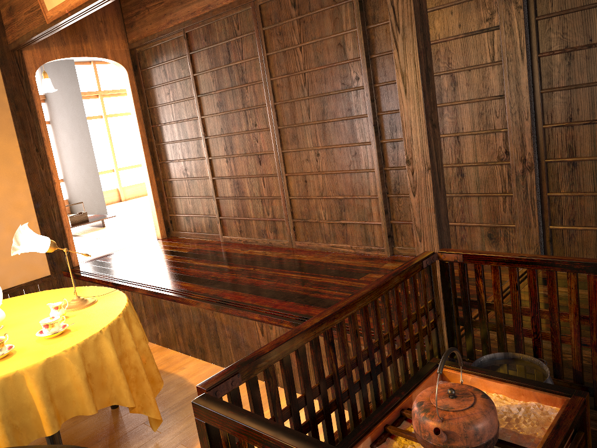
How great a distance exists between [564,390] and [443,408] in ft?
1.21

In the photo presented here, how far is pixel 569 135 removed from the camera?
2.79 m

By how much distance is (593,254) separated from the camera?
2.85 m

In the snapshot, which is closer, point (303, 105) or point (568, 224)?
point (568, 224)

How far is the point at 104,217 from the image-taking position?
7.10 m

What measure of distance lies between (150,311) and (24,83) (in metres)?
2.40

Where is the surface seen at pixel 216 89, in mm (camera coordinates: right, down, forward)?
(-725, -1057, 4574)

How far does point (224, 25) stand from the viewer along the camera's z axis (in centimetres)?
432

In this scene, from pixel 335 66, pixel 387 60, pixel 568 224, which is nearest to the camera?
pixel 568 224

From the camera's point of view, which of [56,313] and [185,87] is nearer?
[56,313]

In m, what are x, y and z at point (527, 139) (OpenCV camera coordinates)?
(1.27, -0.39, 2.88)

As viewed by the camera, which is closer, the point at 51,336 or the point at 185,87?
the point at 51,336

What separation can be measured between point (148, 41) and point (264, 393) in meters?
3.63

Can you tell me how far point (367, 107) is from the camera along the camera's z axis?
354 centimetres

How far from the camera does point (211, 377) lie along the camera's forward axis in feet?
4.07

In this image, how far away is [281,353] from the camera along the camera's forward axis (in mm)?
1369

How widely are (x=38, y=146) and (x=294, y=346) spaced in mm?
4110

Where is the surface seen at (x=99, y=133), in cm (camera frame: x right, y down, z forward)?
(-532, -201, 1381)

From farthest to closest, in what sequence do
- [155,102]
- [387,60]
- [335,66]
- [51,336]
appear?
[155,102], [335,66], [387,60], [51,336]

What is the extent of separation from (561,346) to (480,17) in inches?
78.1

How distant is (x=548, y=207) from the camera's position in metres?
2.94

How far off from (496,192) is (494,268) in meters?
1.43

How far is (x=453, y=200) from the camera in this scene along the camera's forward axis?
3.34m
